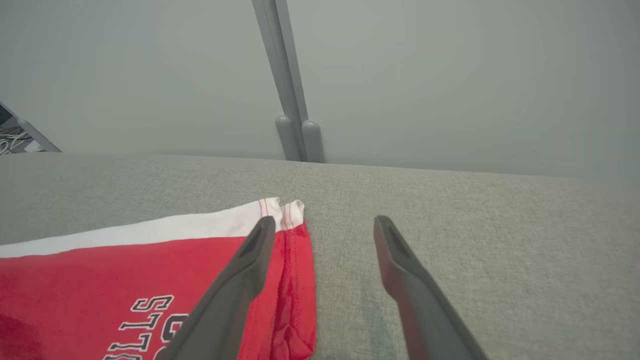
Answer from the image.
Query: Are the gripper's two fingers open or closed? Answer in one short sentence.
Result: The two fingers are open, with a gap between them.
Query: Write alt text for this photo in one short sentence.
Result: A red and white garment lies on a gray surface beneath a gripper's two dark fingers.
Query: how far away is the surface at column 564, row 235 from the camera in this shot
Result: 178 millimetres
Query: How long would a straight line from the grey post at column 287, row 90 to the pale wall at column 450, row 75 be?
Result: 292 millimetres
Query: Quick one: depth of the grey post at column 287, row 90?
Result: 492 millimetres
Query: Distance from camera to the surface at column 198, row 102 minus distance to the surface at column 523, row 294: what is it?
Result: 407 millimetres
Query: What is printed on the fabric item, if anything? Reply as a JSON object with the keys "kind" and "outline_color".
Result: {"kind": "lettering", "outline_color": "white"}
